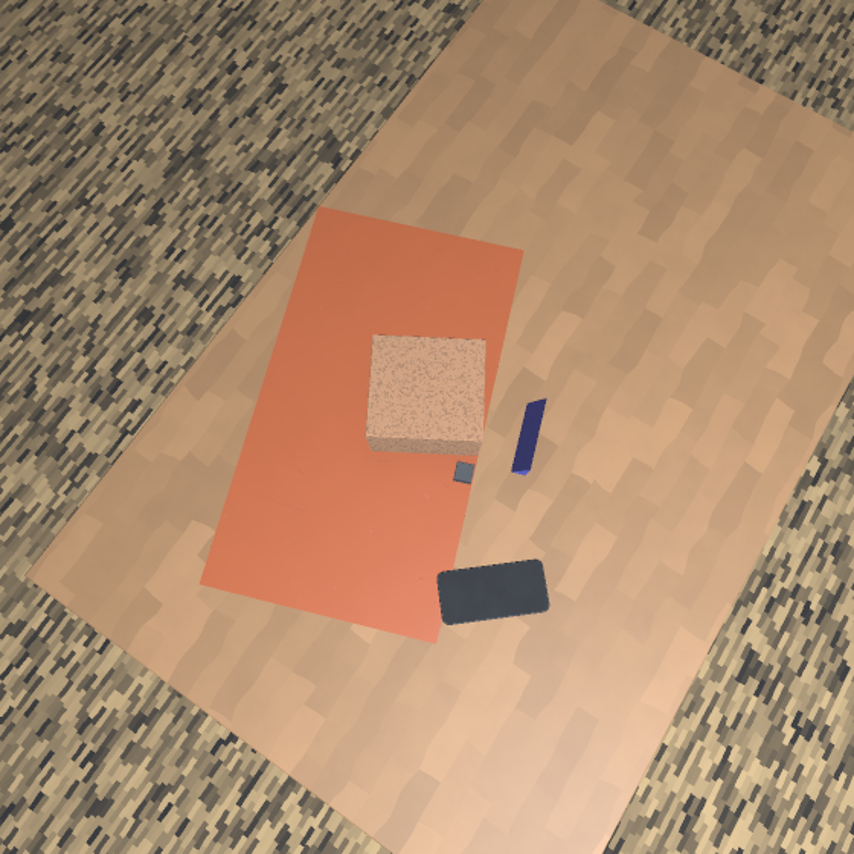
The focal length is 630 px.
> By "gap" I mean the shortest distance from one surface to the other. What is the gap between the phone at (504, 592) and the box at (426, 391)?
15 centimeters
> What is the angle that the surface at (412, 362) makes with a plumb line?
90 degrees
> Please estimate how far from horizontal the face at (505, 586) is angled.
0 degrees
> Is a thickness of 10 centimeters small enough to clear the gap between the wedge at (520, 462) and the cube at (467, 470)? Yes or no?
No
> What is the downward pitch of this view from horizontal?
76 degrees
